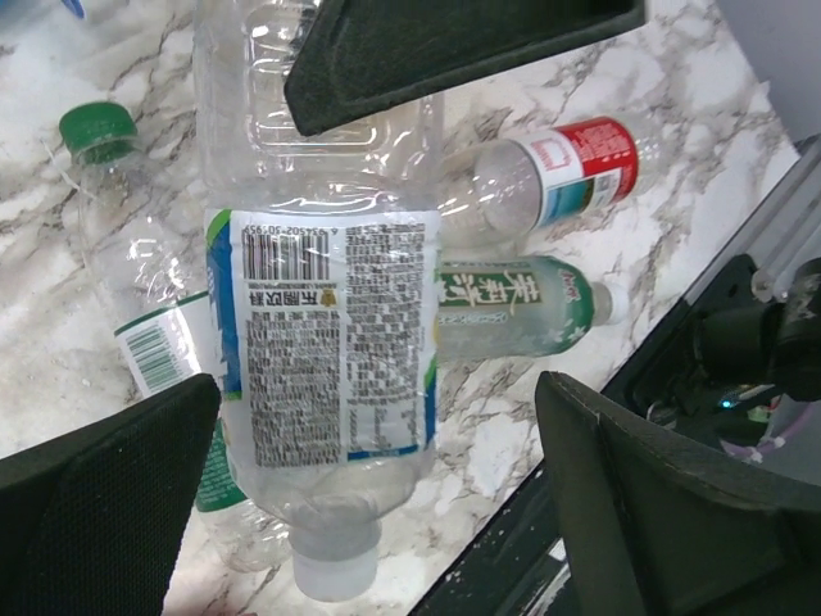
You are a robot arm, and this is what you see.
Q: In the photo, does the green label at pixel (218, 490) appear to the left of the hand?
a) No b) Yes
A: b
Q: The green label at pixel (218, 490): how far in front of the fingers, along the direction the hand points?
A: 0.6 inches
